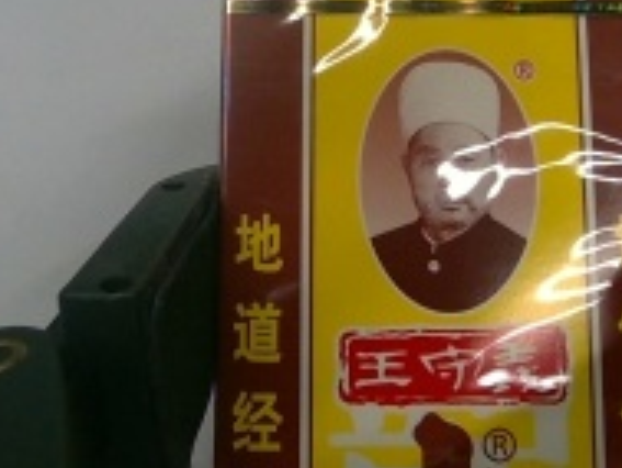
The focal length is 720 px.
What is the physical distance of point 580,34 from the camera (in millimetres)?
85

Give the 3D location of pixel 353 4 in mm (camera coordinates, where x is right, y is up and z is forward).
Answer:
(5, 29, 87)

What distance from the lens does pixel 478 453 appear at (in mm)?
83

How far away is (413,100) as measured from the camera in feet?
0.283

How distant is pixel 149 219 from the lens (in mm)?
84

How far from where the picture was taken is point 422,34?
8.6cm

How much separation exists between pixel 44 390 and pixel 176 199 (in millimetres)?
30

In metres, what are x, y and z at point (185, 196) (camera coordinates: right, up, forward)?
(-0.015, 0.005, 0.089)

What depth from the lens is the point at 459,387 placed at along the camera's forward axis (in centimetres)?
8.4

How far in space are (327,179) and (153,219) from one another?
0.021 meters

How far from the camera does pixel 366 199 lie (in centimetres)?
8.6

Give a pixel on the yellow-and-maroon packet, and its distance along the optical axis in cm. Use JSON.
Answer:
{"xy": [442, 278], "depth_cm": 8.5}

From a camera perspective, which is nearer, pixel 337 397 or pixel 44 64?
pixel 337 397

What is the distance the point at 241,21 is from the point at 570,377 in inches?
2.30

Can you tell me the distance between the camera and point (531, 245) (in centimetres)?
8.4

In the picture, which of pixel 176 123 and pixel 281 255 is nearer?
pixel 281 255

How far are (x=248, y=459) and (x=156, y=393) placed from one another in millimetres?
20
